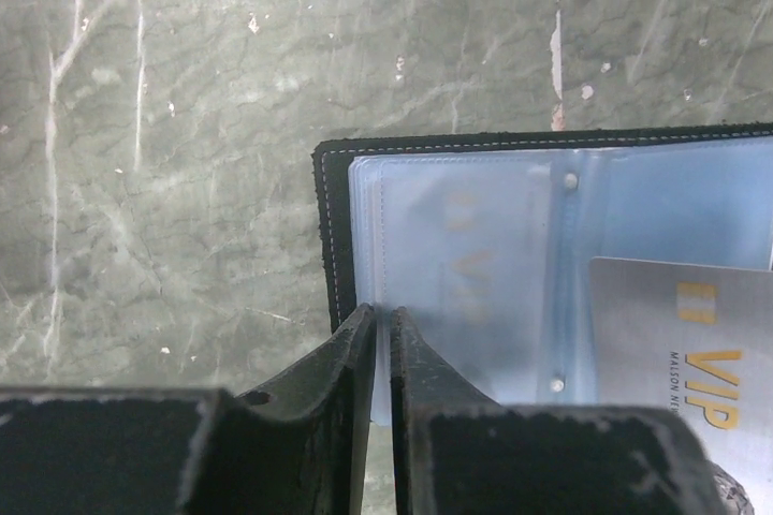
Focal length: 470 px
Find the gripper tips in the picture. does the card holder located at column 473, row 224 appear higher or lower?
The card holder located at column 473, row 224 is higher in the picture.

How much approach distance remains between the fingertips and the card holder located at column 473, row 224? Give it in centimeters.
Around 2.2 cm to go.

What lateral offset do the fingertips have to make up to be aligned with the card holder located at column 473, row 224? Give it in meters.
Roughly 0.029 m right.

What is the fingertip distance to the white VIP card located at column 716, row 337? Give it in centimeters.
Around 9.2 cm to the white VIP card located at column 716, row 337.

